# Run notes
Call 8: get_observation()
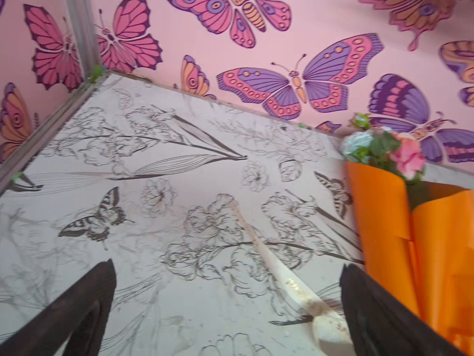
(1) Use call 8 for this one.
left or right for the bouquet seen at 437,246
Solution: right
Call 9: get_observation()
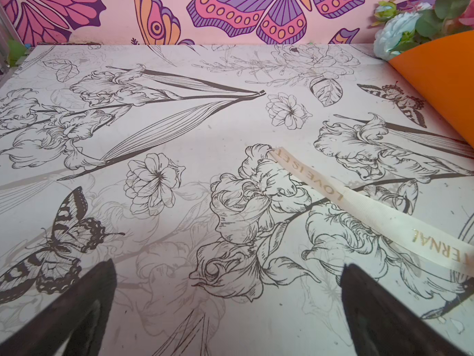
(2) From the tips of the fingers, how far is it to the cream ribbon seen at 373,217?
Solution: approximately 16.6 cm
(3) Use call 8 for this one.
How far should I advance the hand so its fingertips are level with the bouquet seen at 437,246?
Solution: approximately 14.0 cm
